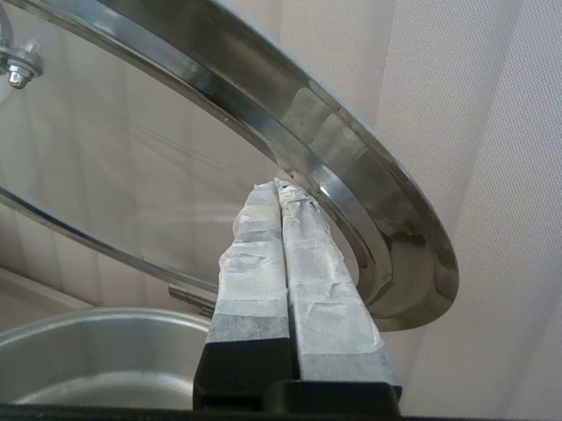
Between point <507, 150> and point <119, 299>, the more distant from the lens is point <119, 299>.
Between point <418, 121> and point <20, 300>, the more distant from the lens is point <20, 300>.
Between point <452, 32> and point <487, 327>, the more distant from the lens is point <487, 327>.
Measured from the camera, point <67, 323> is 13 in away.
A string stretched from point <20, 300> to point <487, 327> would measure 22 in.
Point <119, 299> and point <452, 32> sit about 18 in from each other.
The distance of point <67, 323> from point <418, 121> is about 13 in.
